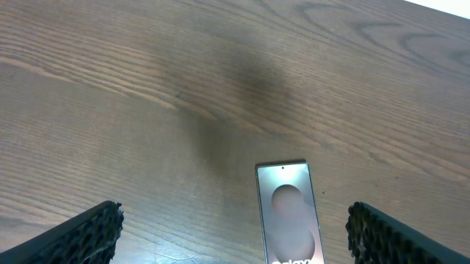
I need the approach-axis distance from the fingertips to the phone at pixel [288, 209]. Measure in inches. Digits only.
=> 6.8
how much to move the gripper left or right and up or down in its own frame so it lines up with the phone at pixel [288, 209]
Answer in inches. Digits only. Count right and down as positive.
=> [+2.7, +6.4]
